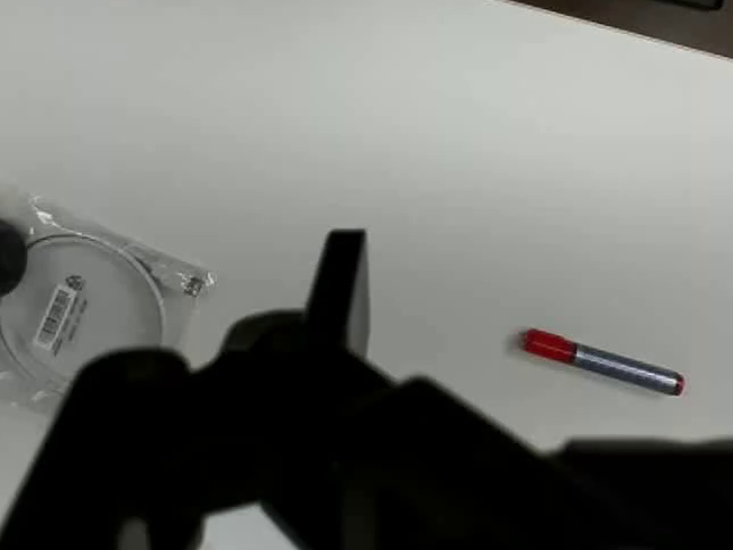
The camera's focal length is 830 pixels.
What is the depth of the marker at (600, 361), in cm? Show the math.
Real size ≈ 13.1 cm
Opposite edges: (522, 337), (683, 387)
Apparent size = sqrt((683 - 522)^2 + (387 - 337)^2) = 169 px
Depth = focal length * real size / apparent size = 830 * 13.1 / 169 = 64.3 cm
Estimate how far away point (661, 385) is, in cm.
64.3
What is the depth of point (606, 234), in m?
0.65
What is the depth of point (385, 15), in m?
0.62
